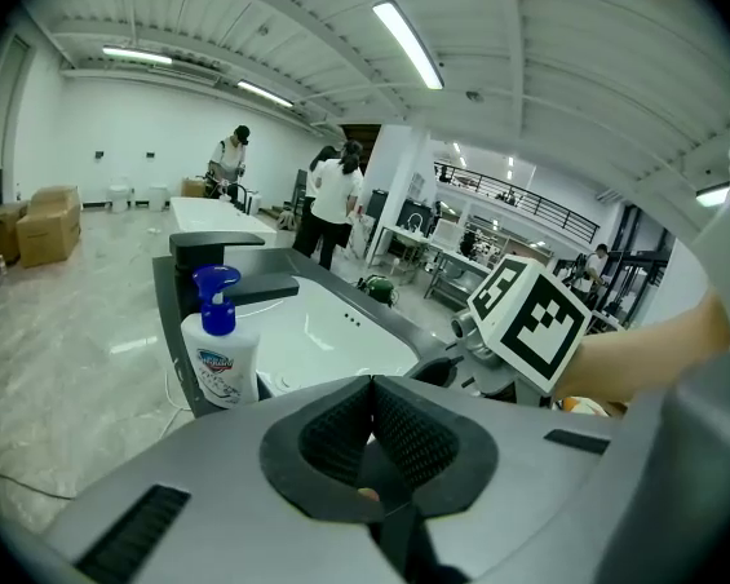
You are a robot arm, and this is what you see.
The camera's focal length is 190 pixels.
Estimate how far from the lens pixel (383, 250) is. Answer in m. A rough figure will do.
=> Close to 3.42 m.
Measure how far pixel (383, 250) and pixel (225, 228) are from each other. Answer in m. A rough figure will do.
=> 2.54 m or so.
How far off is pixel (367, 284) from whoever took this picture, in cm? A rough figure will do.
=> About 234 cm from the camera.
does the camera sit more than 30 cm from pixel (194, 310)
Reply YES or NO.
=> NO
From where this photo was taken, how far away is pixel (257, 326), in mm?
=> It's 444 mm away.
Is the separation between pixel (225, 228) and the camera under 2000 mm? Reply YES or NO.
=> YES
